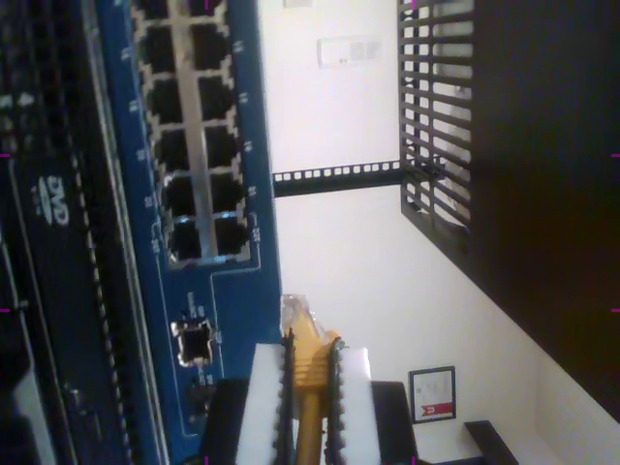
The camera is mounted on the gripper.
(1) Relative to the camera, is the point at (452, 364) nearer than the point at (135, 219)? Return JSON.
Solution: {"answer": false}
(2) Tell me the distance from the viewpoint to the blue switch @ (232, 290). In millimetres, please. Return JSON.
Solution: {"answer_mm": 191}
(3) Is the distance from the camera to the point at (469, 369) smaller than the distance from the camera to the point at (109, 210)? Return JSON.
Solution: {"answer": false}
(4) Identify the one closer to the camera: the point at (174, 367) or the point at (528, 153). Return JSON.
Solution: {"answer": "point at (174, 367)"}
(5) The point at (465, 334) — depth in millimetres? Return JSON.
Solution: {"answer_mm": 2946}
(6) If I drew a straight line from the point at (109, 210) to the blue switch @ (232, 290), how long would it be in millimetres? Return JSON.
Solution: {"answer_mm": 46}
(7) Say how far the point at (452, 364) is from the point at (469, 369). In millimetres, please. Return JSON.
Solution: {"answer_mm": 93}
